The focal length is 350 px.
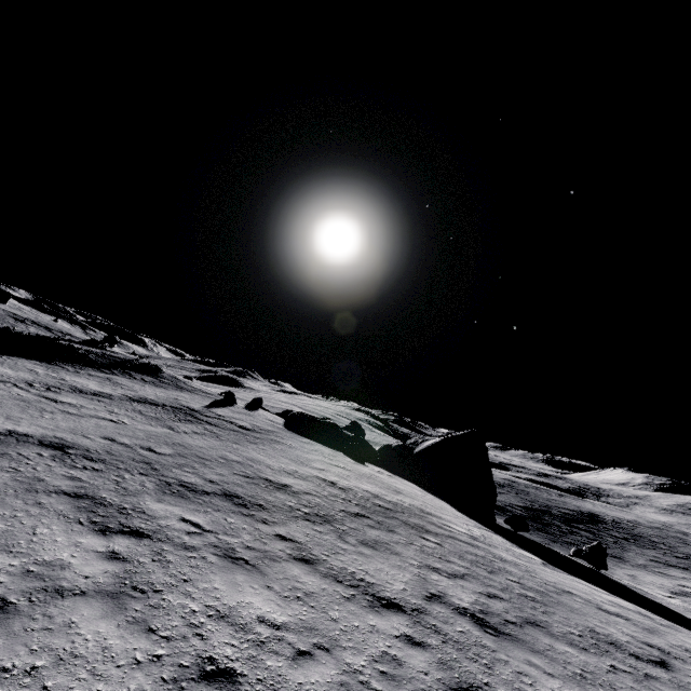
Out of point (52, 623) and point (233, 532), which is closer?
point (52, 623)

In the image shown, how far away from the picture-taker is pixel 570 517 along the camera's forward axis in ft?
180

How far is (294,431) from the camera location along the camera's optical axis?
110ft

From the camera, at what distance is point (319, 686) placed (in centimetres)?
488

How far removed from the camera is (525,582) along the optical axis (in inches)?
440

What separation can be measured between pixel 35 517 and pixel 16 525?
0.43 m

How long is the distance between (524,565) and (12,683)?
582 inches

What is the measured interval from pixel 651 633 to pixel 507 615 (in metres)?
5.26

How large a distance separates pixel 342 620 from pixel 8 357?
34.5 meters

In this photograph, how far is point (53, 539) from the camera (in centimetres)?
646

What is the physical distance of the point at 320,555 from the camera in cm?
891

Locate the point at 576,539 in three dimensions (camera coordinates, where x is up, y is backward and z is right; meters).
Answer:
(-25.38, -45.25, 30.19)

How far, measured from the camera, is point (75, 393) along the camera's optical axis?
2122cm

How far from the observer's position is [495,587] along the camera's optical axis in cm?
1000

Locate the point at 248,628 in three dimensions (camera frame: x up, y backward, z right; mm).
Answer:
(-4598, -5605, -1568)

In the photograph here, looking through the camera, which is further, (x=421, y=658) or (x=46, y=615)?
(x=421, y=658)

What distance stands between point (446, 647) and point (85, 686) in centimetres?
585

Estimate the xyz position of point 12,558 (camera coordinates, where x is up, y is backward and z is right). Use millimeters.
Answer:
(-3489, -5652, -5449)

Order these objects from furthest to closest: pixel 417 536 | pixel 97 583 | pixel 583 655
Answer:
1. pixel 417 536
2. pixel 583 655
3. pixel 97 583

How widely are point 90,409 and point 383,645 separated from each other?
1859 centimetres

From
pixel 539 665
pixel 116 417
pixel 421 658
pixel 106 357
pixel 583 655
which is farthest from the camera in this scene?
pixel 106 357

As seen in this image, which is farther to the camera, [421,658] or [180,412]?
[180,412]

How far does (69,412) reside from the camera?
53.4ft
